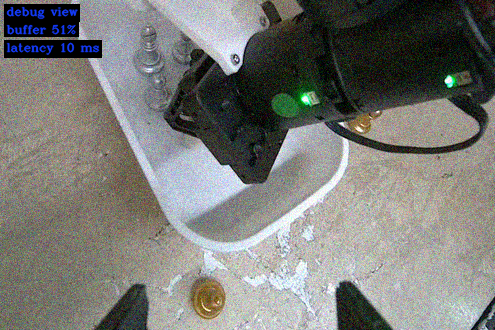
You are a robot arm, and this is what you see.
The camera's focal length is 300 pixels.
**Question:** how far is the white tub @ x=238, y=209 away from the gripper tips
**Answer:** 0.179 m.

